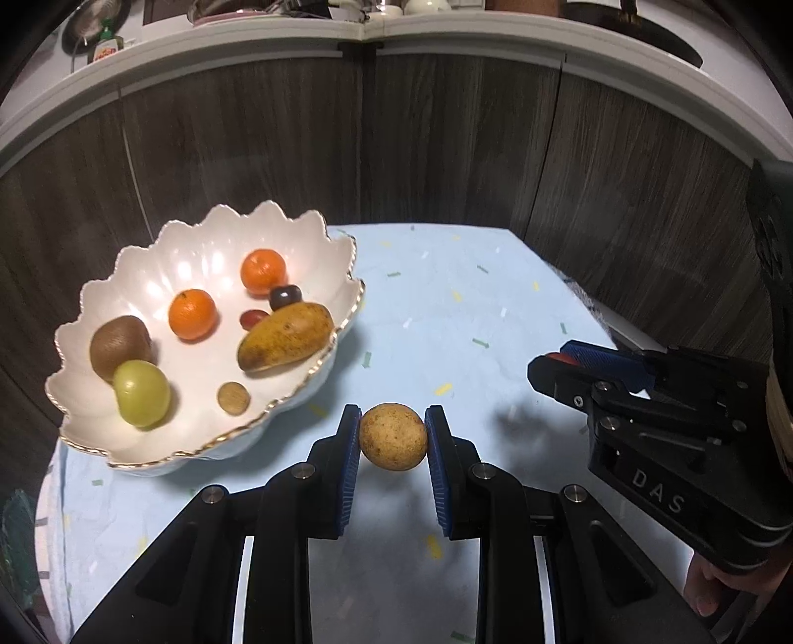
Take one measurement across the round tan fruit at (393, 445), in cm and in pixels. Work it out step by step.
Physical span ≈ 2.6 cm
Endpoints: (393, 402), (393, 471)
Span in the image = 471 − 402 = 69 px
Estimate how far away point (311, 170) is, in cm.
51.5
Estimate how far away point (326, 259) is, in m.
0.256
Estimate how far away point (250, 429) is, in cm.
12.8
